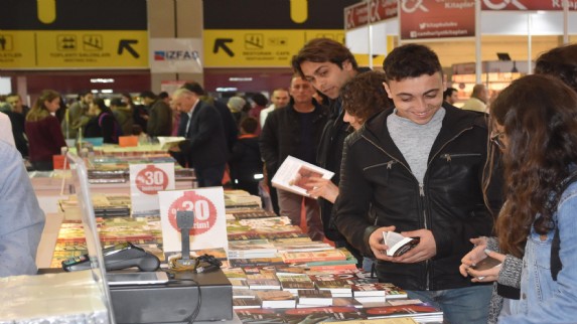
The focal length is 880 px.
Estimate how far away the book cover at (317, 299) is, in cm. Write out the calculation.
Edges: (297, 297), (332, 297)
Actual size ≈ 9.7 cm
Size in the image = 332 − 297 = 35 px
Depth = focal length × actual size / size in the image = 880 × 9.7 / 35 = 243.9 cm
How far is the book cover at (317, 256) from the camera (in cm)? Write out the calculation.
Edges: (281, 258), (345, 253)
Actual size ≈ 23.4 cm
Size in the image = √((345 − 281)² + (258 − 253)²) = 64 px
Depth = focal length × actual size / size in the image = 880 × 23.4 / 64 = 321.8 cm
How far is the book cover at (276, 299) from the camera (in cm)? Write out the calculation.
Edges: (258, 298), (295, 298)
Actual size ≈ 10.1 cm
Size in the image = 295 − 258 = 37 px
Depth = focal length × actual size / size in the image = 880 × 10.1 / 37 = 240.2 cm
